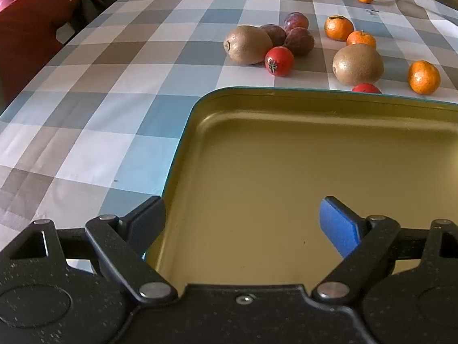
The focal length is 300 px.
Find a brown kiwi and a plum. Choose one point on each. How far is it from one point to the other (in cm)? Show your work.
Brown kiwi: pixel (246, 45), depth ≈ 33.7 cm
Plum: pixel (275, 32), depth ≈ 37.2 cm
Difference across the image ≈ 4.7 cm
Depth difference = 37.2 - 33.7 = 3.5 cm
Straight-line distance = sqrt(difference across the image^2 + depth difference^2) = sqrt(4.7^2 + 3.5^2) = 5.9 cm
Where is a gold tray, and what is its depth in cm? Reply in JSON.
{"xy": [259, 156], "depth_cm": 25.7}
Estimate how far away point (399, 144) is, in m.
0.265
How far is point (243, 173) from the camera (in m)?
0.245
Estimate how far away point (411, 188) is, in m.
0.229
